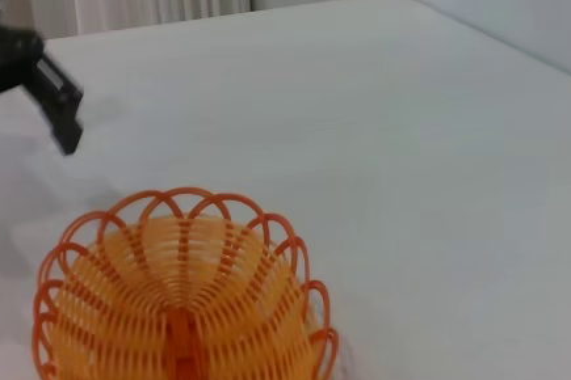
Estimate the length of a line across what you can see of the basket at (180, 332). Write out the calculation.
True span ≈ 14.1 cm
Edge pixels: (34, 318), (328, 318)
Span in pixels = 328 − 34 = 294 px
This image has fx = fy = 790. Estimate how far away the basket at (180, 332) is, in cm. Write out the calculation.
Depth = focal length × true span / span in pixels = 790 × 14.1 / 294 = 37.9 cm
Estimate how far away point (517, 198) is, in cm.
49.9
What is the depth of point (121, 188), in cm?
53.0
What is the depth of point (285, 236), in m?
0.46
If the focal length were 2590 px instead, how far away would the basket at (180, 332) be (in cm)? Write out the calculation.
Depth = focal length × true span / span in pixels = 2590 × 14.1 / 294 = 124.2 cm
